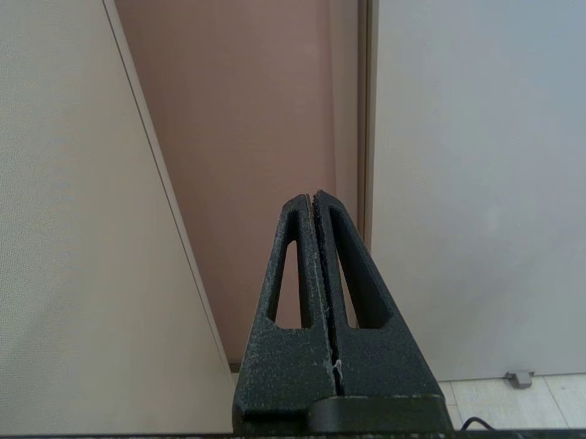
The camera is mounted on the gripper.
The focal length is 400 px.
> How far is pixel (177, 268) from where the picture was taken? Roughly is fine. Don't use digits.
fifty-one centimetres
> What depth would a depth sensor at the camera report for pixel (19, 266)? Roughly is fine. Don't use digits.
twenty-six centimetres
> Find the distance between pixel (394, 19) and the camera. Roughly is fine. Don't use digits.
forty-six centimetres
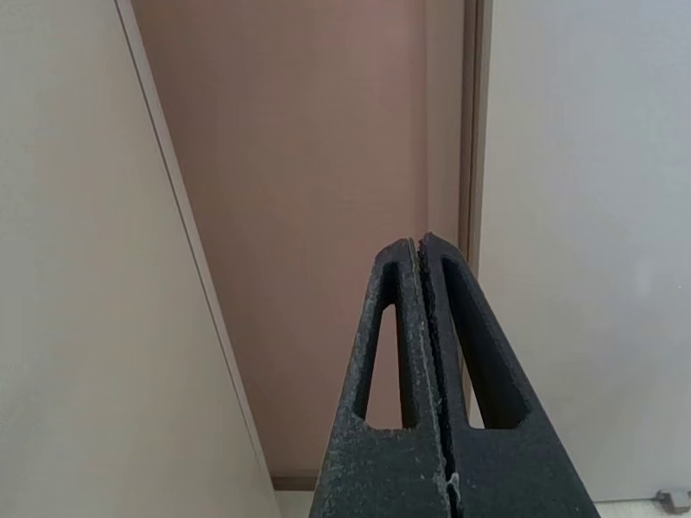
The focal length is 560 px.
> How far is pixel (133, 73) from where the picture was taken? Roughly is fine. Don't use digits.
forty-three centimetres
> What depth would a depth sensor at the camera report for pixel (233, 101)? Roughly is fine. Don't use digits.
fifty-eight centimetres
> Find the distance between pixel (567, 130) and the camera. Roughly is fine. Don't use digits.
fifty-one centimetres
